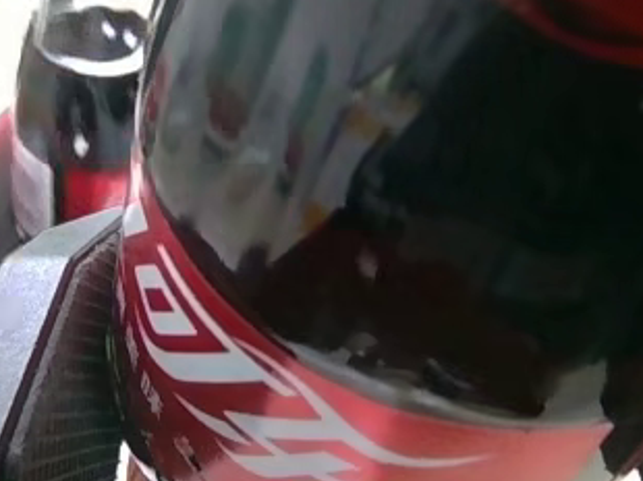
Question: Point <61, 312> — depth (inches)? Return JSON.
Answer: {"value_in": 2.8}

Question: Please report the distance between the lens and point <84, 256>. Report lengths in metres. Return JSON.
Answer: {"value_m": 0.079}

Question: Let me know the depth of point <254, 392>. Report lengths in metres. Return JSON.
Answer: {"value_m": 0.062}

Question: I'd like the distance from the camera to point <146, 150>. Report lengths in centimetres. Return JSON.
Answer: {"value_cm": 6.3}

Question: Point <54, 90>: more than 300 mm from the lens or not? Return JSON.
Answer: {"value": false}

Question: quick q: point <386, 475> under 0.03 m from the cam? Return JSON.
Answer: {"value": false}

